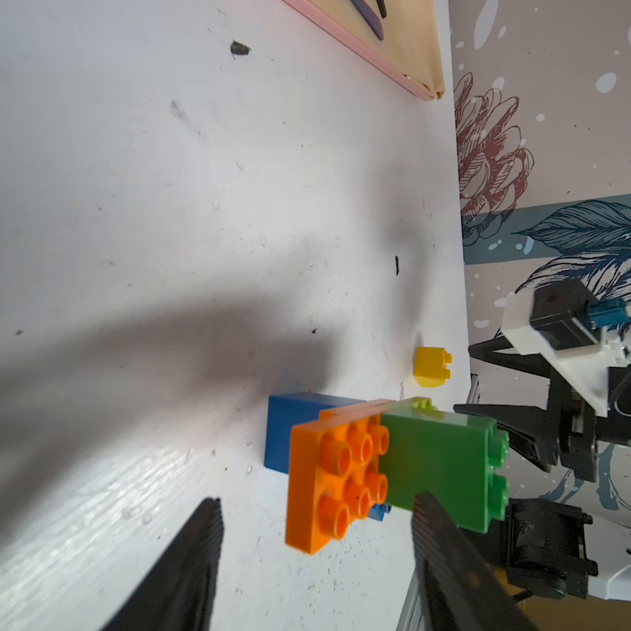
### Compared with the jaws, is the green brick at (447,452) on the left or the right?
right

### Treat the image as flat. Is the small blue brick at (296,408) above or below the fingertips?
above

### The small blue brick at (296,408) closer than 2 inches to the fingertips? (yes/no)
no

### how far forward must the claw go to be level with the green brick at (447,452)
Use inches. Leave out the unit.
1

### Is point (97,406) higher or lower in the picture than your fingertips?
higher

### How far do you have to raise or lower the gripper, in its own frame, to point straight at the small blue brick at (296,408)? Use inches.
1 down

